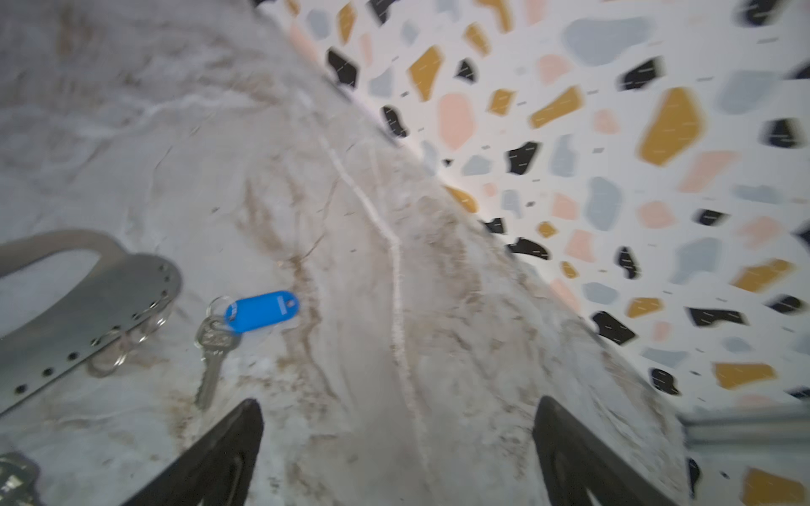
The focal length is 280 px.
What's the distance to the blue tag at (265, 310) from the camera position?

20.5 cm

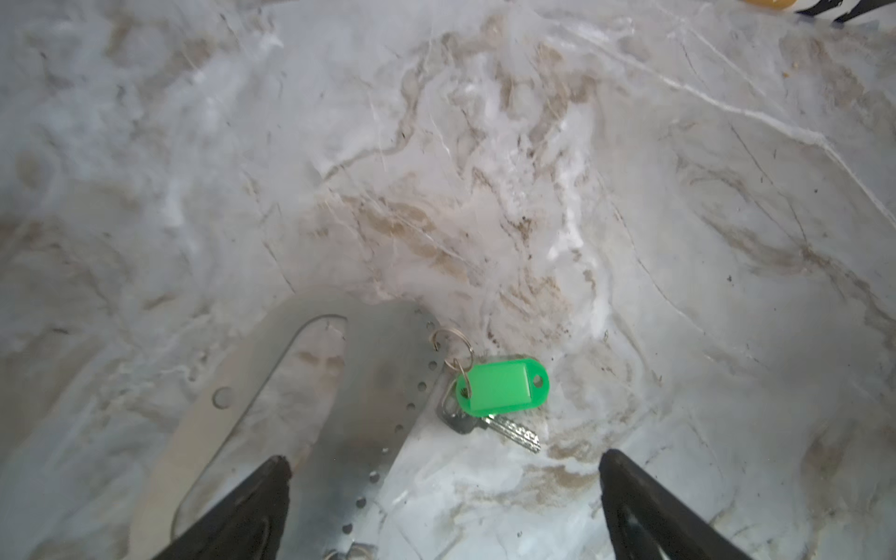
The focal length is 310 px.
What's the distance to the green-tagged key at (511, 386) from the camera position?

15.1 cm

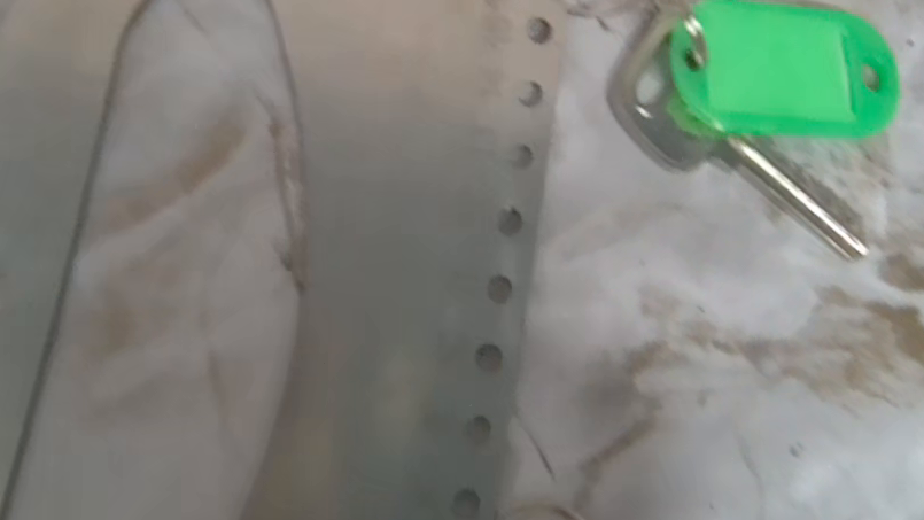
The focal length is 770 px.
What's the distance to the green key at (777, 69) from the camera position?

13.3 cm

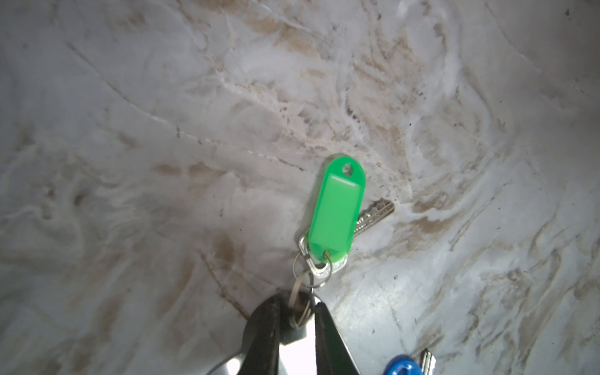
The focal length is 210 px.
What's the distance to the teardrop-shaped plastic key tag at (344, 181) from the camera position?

10.1 cm

